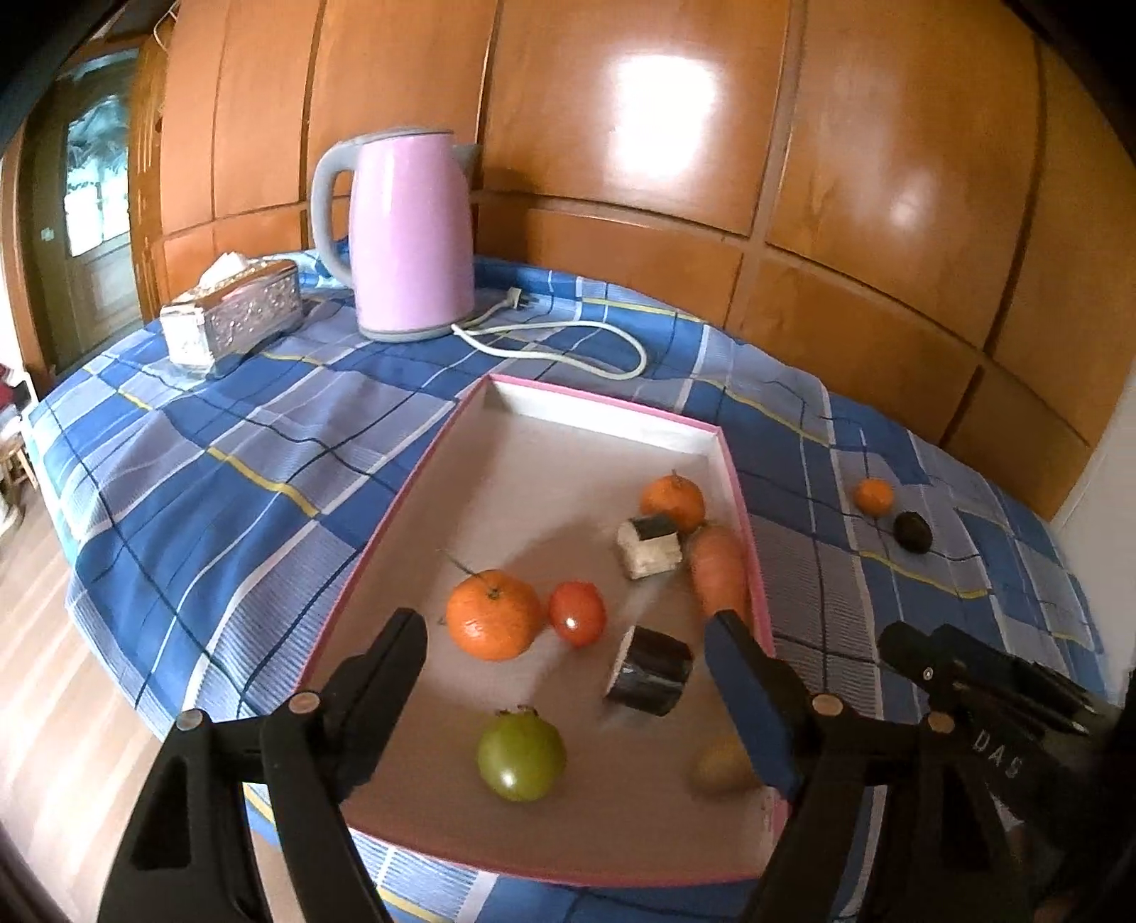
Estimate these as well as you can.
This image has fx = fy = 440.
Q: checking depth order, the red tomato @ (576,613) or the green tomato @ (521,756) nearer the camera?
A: The green tomato.
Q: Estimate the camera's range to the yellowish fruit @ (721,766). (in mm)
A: Roughly 136 mm.
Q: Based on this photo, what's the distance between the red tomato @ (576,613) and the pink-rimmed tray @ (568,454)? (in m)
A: Roughly 0.145 m.
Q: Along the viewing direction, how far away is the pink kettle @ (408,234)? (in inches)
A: Roughly 14.4 in.
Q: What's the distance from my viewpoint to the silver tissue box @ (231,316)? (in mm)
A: Roughly 349 mm.
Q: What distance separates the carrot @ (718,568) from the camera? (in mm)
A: Roughly 210 mm.
